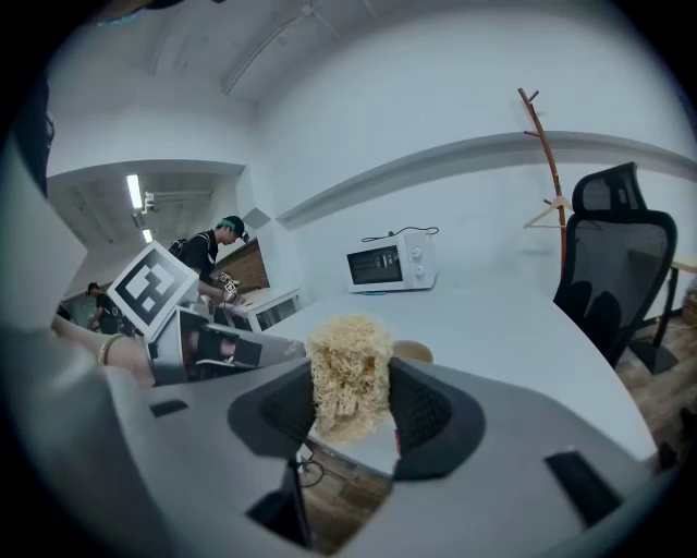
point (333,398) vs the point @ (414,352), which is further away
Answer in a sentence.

My answer is the point @ (414,352).

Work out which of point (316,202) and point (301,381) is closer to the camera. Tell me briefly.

Going with point (301,381).

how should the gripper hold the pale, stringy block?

Grip it lightly and evenly so it doesn't get crushed or shed bits.

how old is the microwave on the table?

can't tell from the photo

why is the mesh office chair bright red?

it isn't, the chair is black

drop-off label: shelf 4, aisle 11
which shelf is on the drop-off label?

shelf 4

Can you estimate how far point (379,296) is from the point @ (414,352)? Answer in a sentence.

It's about 467 mm.

